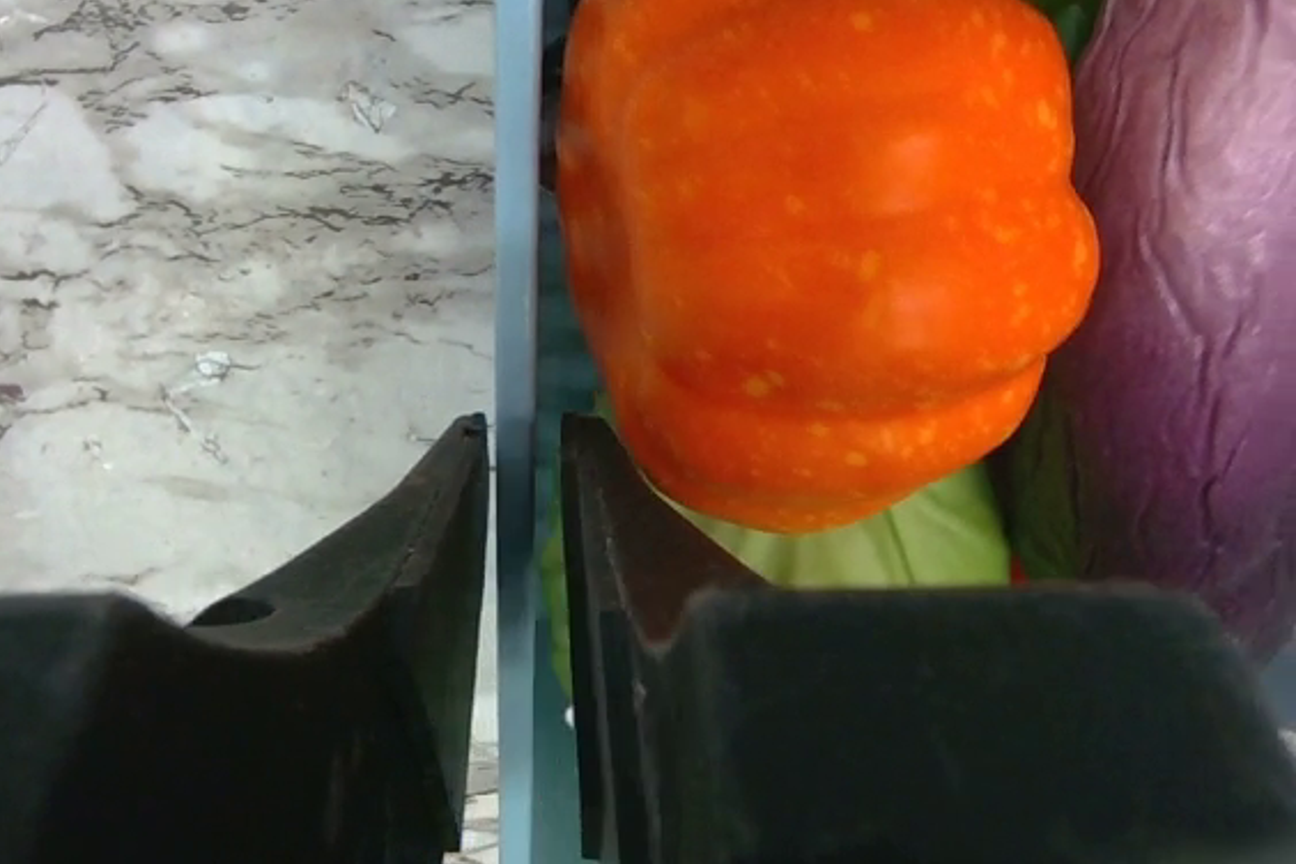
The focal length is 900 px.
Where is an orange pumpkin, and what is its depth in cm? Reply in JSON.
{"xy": [828, 226], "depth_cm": 8.9}
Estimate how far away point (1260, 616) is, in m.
0.137
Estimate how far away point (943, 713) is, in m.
0.030
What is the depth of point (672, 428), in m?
0.109
